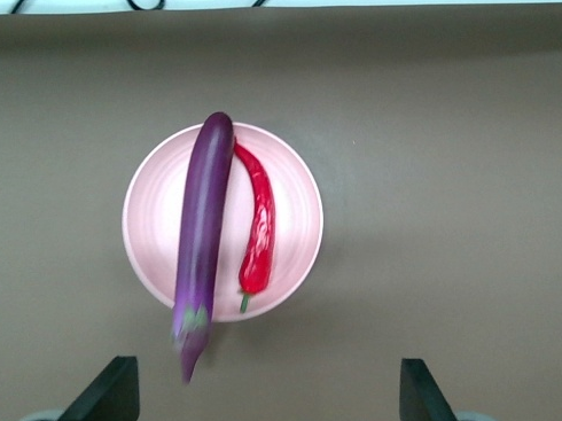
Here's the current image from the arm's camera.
> Estimate the actual length of the eggplant.
249 millimetres
> What gripper opening do I need for the eggplant?
36 millimetres
> Estimate the camera's range to the plate.
453 millimetres
> What's the depth of the eggplant in this frame?
410 millimetres
> what is distance between the plate seen at (154, 199) and the eggplant seen at (208, 173)
81 millimetres
